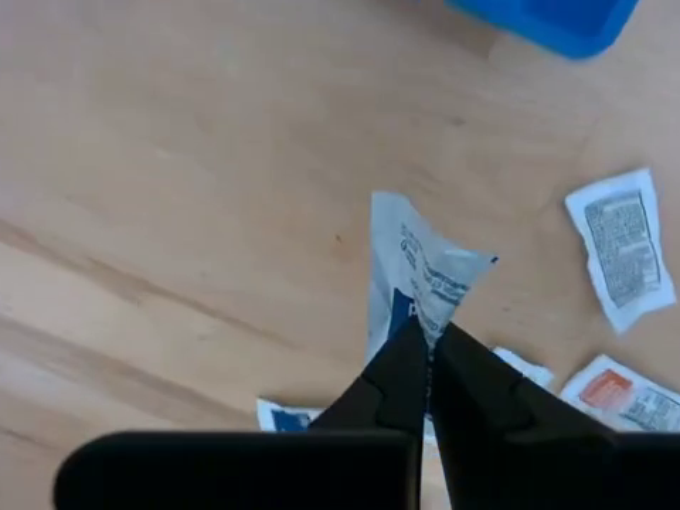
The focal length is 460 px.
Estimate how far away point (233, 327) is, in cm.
20.8
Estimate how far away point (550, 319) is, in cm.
19.7
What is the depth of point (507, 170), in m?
0.175
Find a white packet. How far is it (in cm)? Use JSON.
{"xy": [612, 207], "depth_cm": 17.6}
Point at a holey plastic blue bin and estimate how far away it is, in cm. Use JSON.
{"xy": [575, 27], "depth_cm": 10.7}
